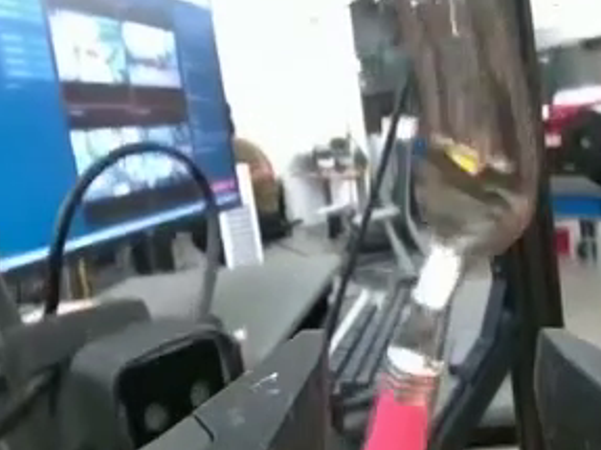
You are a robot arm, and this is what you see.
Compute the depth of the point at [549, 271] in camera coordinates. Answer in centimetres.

~47.2 centimetres.

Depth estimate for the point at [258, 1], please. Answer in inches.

~172.7 inches.

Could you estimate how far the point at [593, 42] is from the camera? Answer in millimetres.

~4554 millimetres.

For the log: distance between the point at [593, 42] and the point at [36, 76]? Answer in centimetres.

~451.6 centimetres.

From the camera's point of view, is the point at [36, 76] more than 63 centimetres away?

Yes.

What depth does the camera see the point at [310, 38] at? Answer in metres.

~4.516 metres.

